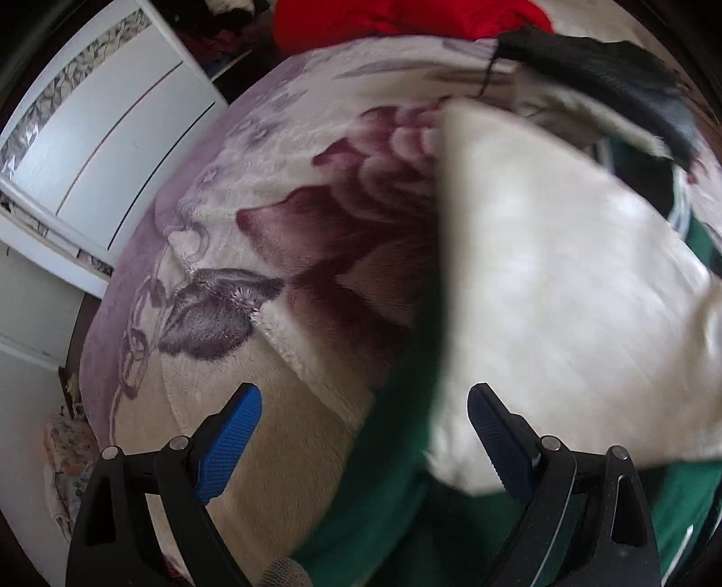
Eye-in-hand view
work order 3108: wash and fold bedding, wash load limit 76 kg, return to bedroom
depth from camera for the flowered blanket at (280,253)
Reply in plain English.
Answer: Seen from the camera, the flowered blanket at (280,253) lies at a depth of 26.2 cm.
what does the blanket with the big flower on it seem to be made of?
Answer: it looks like a soft, plush fleece fabric.
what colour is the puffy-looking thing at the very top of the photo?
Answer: it's bright red.
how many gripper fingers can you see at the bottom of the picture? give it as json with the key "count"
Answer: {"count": 2}
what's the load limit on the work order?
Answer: 76 kg
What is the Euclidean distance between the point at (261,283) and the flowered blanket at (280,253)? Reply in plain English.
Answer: The 3D distance between the point at (261,283) and the flowered blanket at (280,253) comes to 3.5 cm.
